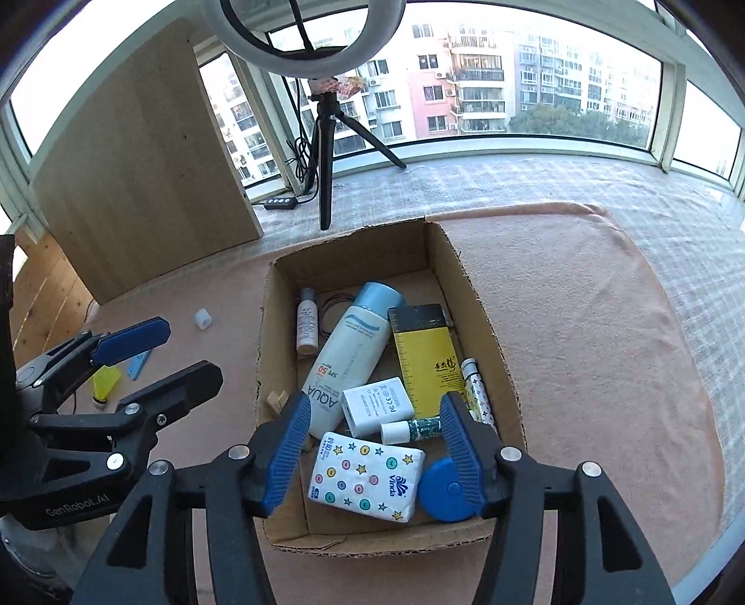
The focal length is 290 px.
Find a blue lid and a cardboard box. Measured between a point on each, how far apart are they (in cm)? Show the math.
Blue lid: at (376, 297), depth ~ 25.2 cm
Cardboard box: at (412, 257), depth ~ 29.3 cm
Offset in the image plane ~ 6.0 cm
Depth offset = 29.3 - 25.2 = 4.1 cm
Straight-line distance = sqrt(offset in the image plane**2 + depth offset**2) = sqrt(6.0**2 + 4.1**2) = 7.3 cm
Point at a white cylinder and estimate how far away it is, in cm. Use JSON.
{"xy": [203, 318], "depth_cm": 33.4}
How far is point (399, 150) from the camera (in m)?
0.464
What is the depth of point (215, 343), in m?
0.319
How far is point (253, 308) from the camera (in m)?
0.335
